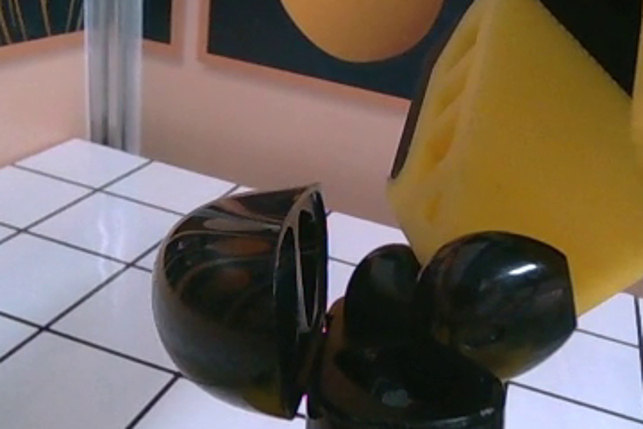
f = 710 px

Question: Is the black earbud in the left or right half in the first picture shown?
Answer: right

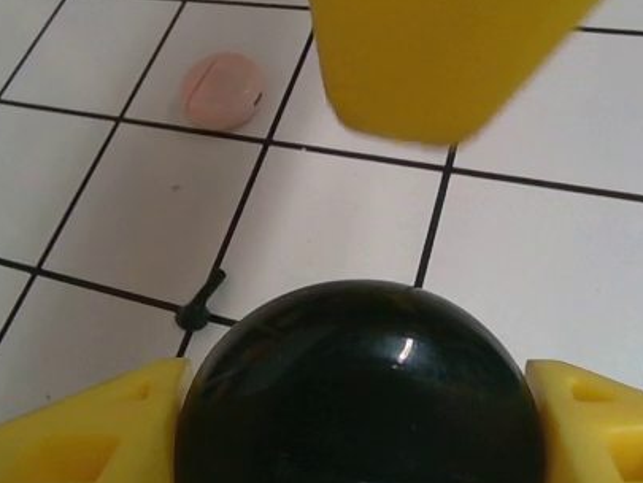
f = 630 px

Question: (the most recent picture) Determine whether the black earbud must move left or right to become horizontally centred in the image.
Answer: right

